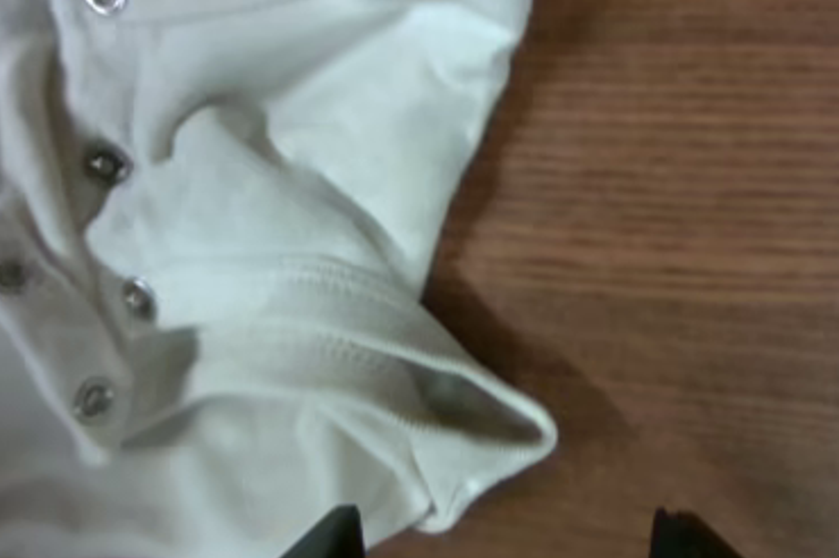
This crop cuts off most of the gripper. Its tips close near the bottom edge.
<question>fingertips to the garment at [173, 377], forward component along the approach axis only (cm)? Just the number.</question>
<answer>7.3</answer>
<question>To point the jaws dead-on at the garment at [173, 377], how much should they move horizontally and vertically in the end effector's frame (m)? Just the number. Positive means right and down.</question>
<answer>-0.083, 0.022</answer>
